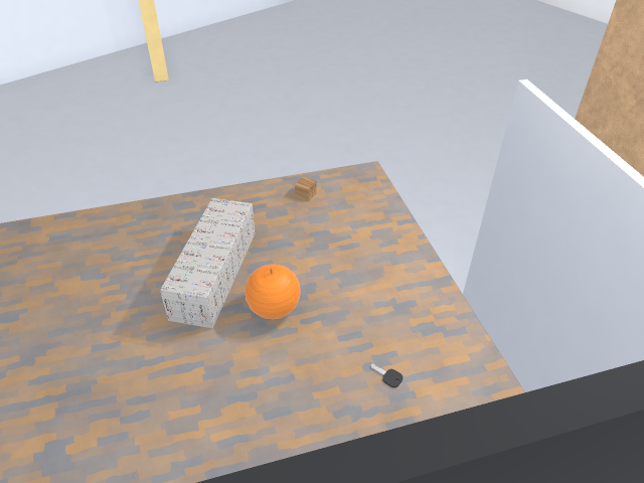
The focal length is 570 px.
Query: Along the viewing direction, how far away is the cube at <305, 188>? Reply in plain English.
Result: In this image, the depth of the cube at <305, 188> is roughly 104.7 cm.
Query: please estimate depth for the point at <105, 470>
Reply in plain English.
Result: The camera is separated from the point at <105, 470> by 68.2 cm.
Query: depth of the box at <208, 264>
Reply in plain English.
Result: The distance from the camera to the box at <208, 264> comes out to 84.3 cm.
Query: I need to know: is the point at <174, 465> nearer the camera than the point at <264, 316> is?
Result: yep
Query: Give me the range from the camera to the key at <389, 376>. Reply in plain English.
Result: The distance from the camera to the key at <389, 376> is 77.8 cm.
